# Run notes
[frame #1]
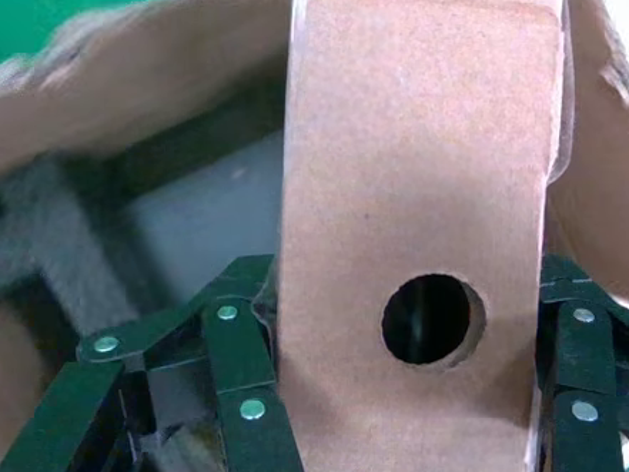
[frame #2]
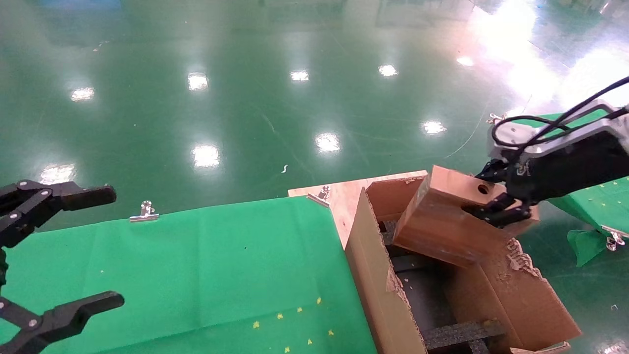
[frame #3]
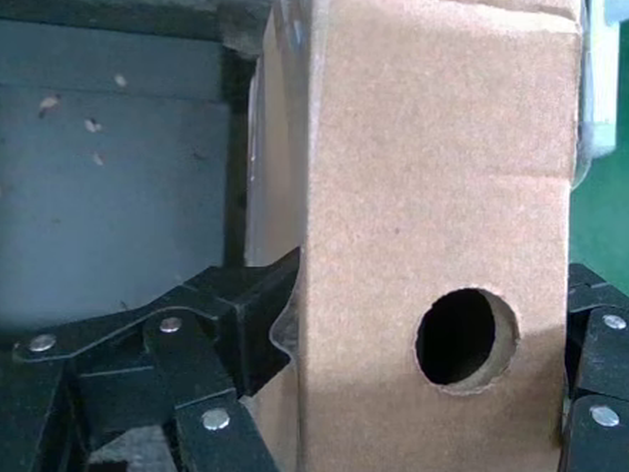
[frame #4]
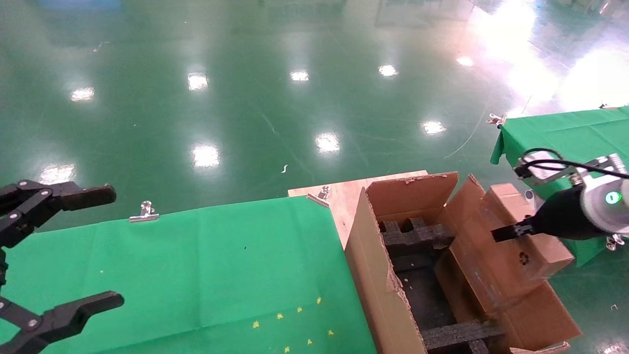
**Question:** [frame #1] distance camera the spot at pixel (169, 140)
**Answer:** ~47.4 cm

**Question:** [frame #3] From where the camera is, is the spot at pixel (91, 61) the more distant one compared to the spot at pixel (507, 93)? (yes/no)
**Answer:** Yes

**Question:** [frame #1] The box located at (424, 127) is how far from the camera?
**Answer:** ~11.1 cm

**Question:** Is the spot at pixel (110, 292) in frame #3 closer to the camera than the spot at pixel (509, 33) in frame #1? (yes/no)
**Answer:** No

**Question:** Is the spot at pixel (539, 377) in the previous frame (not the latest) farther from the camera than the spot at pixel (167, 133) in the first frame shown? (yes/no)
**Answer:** No

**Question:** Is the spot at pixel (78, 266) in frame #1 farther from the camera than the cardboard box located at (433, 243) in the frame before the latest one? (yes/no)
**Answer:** Yes

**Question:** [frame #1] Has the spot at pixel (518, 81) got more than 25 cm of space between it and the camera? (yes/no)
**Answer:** No

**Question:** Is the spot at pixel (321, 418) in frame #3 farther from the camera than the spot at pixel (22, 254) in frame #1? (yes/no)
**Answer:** No

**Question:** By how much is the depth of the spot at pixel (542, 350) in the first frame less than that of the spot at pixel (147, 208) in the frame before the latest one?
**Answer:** 31.3 cm

